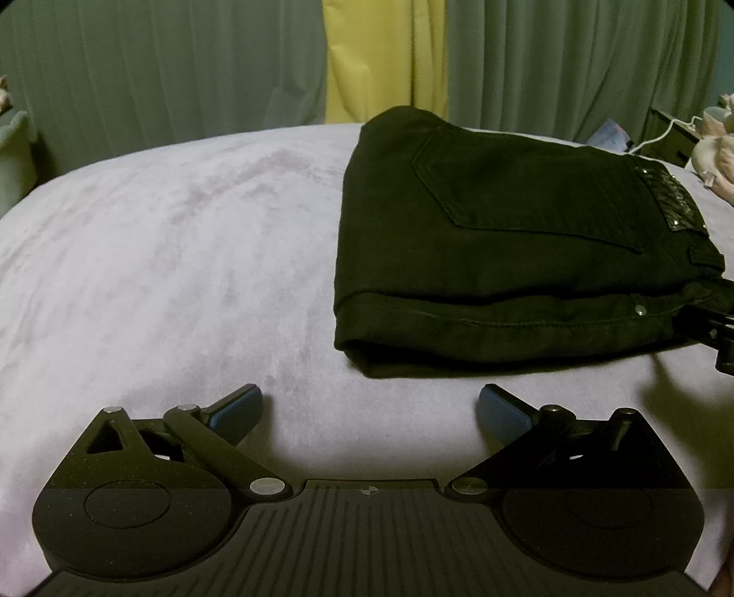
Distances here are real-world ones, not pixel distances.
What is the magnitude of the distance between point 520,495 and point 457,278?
3.65 inches

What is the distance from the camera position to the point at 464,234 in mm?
147

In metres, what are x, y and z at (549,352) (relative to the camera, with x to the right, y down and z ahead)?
(0.076, 0.017, 0.136)

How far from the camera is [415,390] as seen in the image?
141 millimetres

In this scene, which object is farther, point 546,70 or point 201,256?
point 546,70

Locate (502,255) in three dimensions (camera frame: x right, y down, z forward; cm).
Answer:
(5.5, -2.5, 14.2)

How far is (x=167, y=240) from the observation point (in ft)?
0.662

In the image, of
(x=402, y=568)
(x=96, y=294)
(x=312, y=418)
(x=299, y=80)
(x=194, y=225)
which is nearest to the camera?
(x=402, y=568)

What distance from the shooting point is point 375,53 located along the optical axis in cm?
68.2

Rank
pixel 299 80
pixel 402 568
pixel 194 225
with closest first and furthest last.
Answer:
1. pixel 402 568
2. pixel 194 225
3. pixel 299 80

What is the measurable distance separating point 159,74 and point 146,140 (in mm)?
237

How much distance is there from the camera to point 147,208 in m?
0.230

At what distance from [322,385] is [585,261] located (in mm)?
134

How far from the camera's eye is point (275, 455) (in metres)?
0.122

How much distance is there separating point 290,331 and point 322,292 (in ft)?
0.090

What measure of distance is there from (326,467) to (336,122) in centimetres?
87.7

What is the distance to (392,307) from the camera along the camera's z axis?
129 millimetres

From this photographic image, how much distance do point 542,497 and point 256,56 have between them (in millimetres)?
1012

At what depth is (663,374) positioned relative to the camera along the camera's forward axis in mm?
138

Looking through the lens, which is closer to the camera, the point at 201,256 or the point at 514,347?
the point at 514,347

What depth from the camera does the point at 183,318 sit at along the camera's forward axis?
6.43 inches

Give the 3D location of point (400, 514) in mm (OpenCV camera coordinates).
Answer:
(4, 37, 54)

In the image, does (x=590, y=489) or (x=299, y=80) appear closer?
(x=590, y=489)
